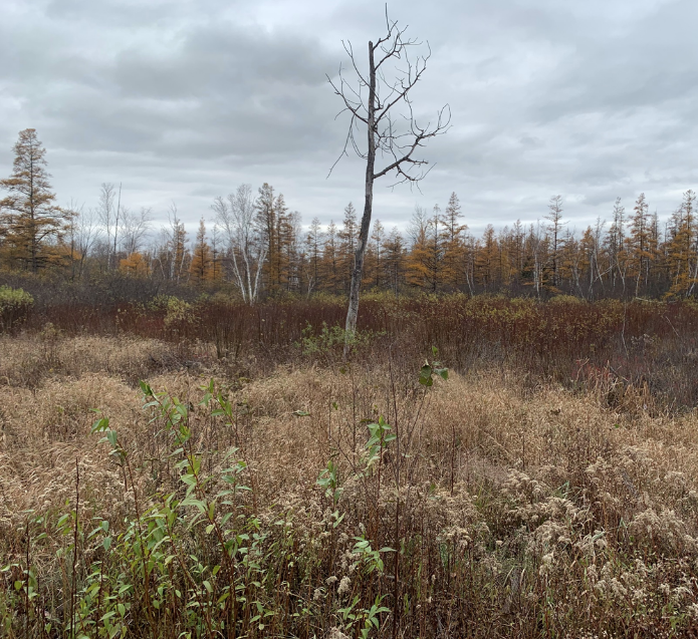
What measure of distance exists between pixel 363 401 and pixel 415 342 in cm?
394

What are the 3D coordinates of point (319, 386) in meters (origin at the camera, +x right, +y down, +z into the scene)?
(-0.44, 1.01, 6.10)

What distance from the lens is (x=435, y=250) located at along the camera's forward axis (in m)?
34.2

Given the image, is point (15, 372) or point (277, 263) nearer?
point (15, 372)

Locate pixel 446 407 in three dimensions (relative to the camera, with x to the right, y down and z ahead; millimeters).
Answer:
(1173, 1064, 4914)

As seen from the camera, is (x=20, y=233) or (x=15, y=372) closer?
(x=15, y=372)

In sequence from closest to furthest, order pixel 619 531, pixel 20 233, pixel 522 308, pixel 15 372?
pixel 619 531 → pixel 15 372 → pixel 522 308 → pixel 20 233

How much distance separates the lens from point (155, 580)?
6.15 feet

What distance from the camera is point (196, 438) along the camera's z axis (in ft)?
12.1

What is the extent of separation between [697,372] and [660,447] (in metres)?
4.07

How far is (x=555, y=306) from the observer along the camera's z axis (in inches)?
567

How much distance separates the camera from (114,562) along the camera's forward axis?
83.0 inches

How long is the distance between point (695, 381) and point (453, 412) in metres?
4.19

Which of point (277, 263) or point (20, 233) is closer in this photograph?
point (20, 233)

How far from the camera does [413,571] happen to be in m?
2.00

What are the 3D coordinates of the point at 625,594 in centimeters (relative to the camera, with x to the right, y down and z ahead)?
(116, 116, 172)

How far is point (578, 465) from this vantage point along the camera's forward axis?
322 centimetres

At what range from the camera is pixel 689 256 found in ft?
116

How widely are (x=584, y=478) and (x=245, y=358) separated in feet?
20.4

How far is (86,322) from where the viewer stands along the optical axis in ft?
38.0

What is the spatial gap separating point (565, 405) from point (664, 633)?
346cm

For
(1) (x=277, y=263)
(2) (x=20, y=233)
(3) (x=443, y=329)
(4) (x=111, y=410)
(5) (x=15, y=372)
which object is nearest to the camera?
(4) (x=111, y=410)

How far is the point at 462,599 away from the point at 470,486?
1.47 m
